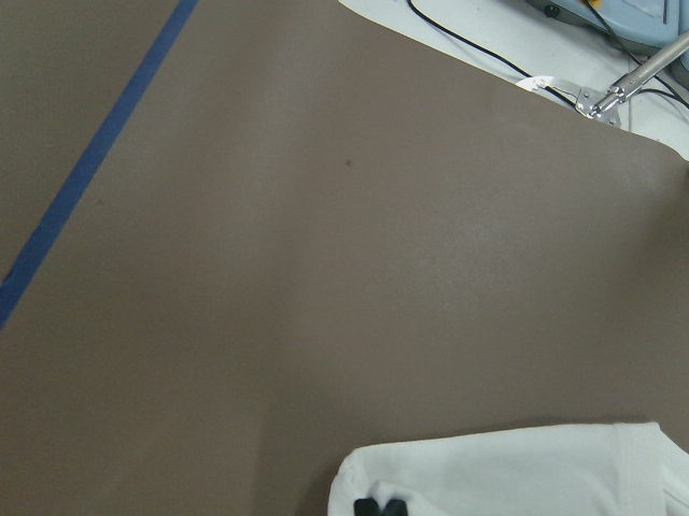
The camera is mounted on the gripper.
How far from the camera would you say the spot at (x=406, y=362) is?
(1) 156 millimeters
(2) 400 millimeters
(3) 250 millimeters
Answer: 3
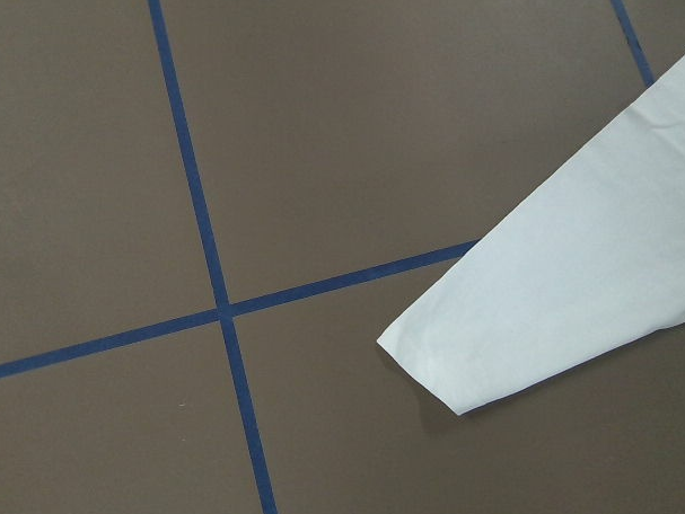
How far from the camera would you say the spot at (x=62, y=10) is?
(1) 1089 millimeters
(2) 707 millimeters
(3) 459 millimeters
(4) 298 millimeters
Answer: 3
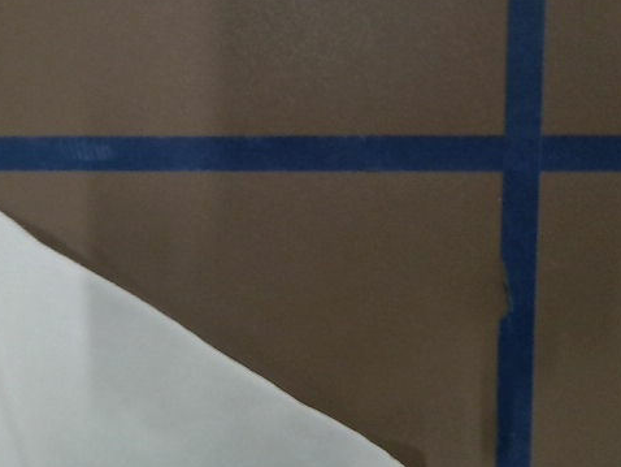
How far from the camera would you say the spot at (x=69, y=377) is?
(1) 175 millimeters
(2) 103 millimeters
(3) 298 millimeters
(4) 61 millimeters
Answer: 1
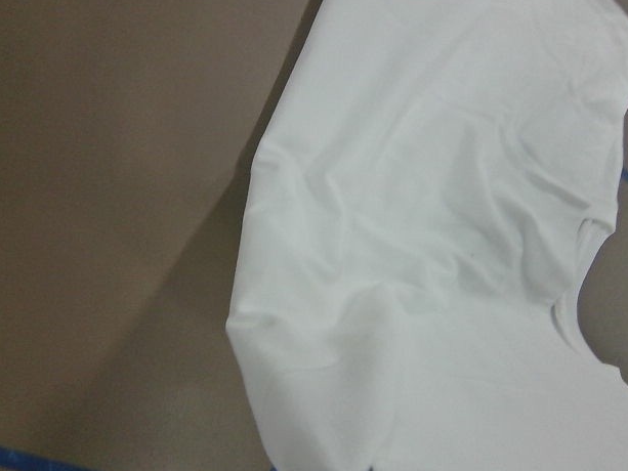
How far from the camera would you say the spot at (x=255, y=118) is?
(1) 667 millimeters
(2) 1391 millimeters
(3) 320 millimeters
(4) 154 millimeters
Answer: 3
